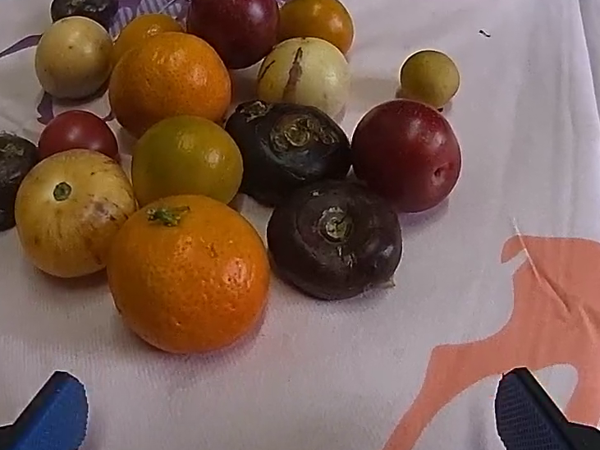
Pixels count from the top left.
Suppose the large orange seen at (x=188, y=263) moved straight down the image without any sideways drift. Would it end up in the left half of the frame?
yes

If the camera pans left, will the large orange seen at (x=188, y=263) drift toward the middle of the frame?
yes

